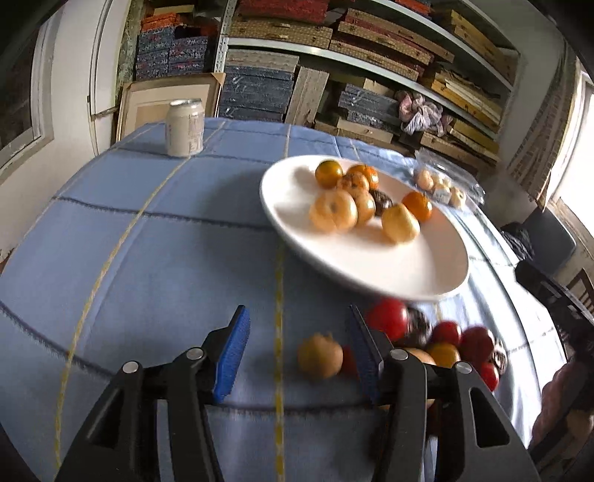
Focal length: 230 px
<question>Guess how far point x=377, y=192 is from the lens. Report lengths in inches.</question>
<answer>10.8 inches</answer>
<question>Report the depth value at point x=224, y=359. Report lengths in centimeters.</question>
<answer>7.7 centimeters</answer>
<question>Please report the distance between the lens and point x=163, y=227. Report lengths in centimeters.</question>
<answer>19.6 centimeters</answer>
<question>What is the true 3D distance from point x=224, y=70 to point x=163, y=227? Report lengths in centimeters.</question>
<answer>122.1 centimeters</answer>
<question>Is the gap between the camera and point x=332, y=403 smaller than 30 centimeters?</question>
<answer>yes</answer>
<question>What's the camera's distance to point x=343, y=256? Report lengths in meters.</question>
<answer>0.212 meters</answer>
